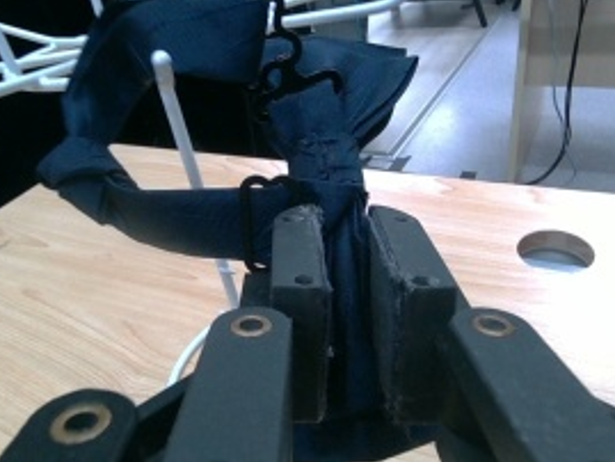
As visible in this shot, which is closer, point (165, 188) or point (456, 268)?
point (456, 268)

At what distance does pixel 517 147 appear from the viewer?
1449 mm

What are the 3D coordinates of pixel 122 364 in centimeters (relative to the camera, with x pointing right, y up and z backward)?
(-12.2, -8.8, -32.7)

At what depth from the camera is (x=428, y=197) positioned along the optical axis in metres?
0.426

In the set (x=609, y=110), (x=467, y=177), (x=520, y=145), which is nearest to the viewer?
(x=520, y=145)

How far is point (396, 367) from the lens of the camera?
3.09 inches

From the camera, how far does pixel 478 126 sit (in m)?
1.840

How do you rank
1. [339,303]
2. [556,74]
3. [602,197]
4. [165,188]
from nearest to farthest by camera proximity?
[339,303]
[602,197]
[165,188]
[556,74]

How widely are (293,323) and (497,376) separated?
0.098 feet

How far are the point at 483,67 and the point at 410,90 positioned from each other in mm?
387

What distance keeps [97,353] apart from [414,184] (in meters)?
0.292

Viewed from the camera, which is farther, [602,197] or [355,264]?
[602,197]

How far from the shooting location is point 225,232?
122 millimetres

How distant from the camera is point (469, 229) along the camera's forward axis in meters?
0.384

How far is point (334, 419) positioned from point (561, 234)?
33.1cm

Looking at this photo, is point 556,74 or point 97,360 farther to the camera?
point 556,74

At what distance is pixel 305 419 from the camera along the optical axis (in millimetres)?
80

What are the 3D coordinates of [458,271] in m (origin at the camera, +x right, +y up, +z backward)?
(0.105, -0.028, -0.348)

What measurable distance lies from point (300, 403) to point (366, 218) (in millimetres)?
39

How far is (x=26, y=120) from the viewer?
0.980m

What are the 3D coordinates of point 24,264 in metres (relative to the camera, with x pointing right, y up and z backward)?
(-0.256, -0.030, -0.445)

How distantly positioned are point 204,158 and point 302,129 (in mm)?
464

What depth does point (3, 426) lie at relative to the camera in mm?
302
